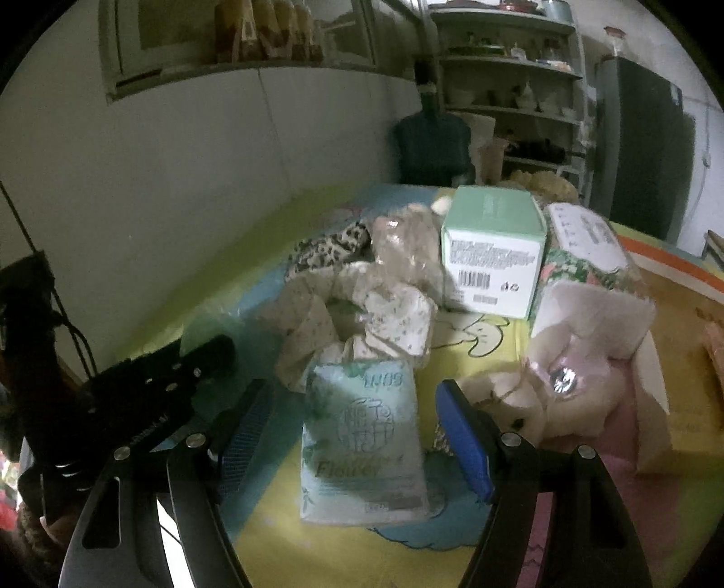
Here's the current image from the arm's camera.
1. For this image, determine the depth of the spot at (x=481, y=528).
Around 87 millimetres
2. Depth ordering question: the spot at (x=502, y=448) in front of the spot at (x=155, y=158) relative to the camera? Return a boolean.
True
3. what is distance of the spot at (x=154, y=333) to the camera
Around 237 millimetres
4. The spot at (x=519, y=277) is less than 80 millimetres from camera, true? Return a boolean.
False
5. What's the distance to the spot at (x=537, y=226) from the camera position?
Around 140 millimetres
